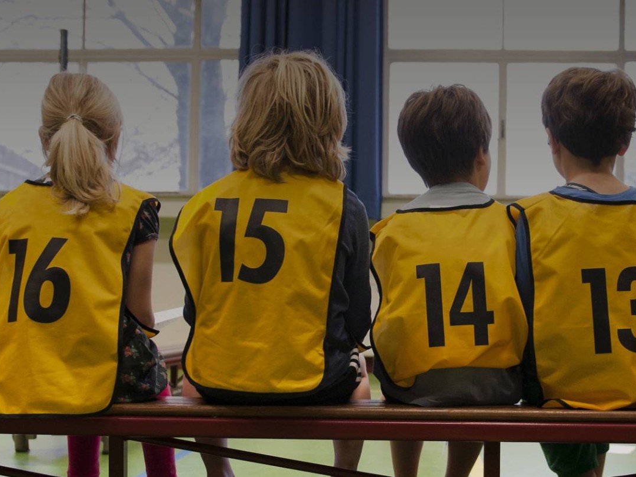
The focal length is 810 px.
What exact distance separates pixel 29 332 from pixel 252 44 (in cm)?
451

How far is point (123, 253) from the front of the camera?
1739 millimetres

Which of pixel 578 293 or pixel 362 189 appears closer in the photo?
pixel 578 293

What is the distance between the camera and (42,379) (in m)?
1.66

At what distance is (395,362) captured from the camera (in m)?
1.76

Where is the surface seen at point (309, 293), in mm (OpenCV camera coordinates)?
(-17, 113, 1670)

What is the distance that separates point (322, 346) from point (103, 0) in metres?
5.45

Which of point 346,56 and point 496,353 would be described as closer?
point 496,353

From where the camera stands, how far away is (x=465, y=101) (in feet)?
6.00

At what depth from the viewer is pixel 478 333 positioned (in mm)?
1677

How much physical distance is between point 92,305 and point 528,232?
93cm

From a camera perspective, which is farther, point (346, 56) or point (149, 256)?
point (346, 56)

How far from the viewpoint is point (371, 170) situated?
19.0 feet

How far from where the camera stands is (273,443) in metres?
3.59

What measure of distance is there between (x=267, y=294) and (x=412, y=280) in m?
0.31

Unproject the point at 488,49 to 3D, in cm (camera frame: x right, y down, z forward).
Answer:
(131, -145, 621)

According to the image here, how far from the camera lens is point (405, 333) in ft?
5.61

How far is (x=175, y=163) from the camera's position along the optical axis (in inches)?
251

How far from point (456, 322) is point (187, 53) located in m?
5.03

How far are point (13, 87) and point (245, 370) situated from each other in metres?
5.45

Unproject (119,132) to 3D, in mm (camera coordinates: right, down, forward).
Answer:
(-463, -249, 1887)
